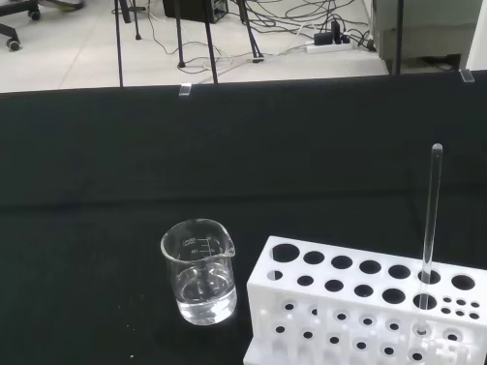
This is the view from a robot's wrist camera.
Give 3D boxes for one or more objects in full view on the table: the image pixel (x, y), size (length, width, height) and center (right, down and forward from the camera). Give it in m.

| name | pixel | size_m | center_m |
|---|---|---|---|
| glass beaker | [198, 253] | [0.068, 0.067, 0.100] | [-0.042, 0.097, 0.632] |

